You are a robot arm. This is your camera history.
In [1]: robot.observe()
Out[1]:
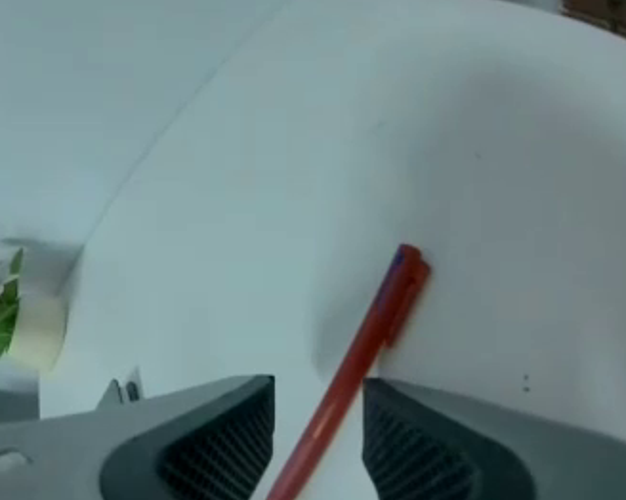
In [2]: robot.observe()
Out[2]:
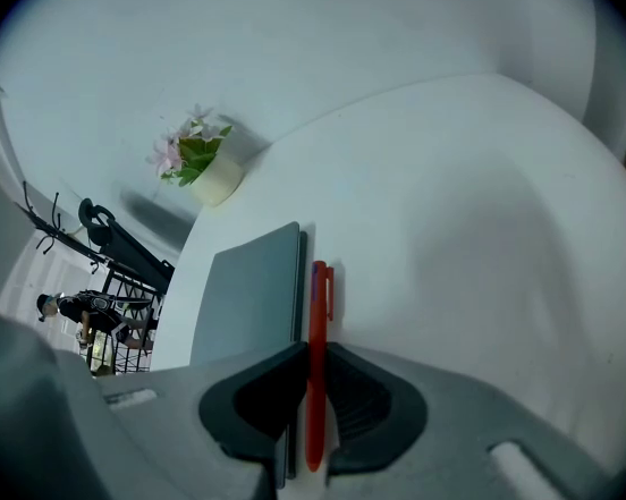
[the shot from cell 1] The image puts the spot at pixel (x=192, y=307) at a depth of 205 mm.
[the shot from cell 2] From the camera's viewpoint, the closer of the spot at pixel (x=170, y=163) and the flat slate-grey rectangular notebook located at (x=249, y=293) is the flat slate-grey rectangular notebook located at (x=249, y=293).
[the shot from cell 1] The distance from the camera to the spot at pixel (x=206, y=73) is 361 mm.
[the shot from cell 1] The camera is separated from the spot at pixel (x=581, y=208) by 91 mm.
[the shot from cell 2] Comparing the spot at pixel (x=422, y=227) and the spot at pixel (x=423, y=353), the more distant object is the spot at pixel (x=422, y=227).
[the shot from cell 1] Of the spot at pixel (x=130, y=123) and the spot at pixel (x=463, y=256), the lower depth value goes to the spot at pixel (x=463, y=256).
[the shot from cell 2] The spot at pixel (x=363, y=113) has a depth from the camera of 251 mm.
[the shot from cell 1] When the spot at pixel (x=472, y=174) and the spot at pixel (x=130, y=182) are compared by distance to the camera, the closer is the spot at pixel (x=472, y=174).
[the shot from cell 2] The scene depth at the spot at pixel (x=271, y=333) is 123 mm.
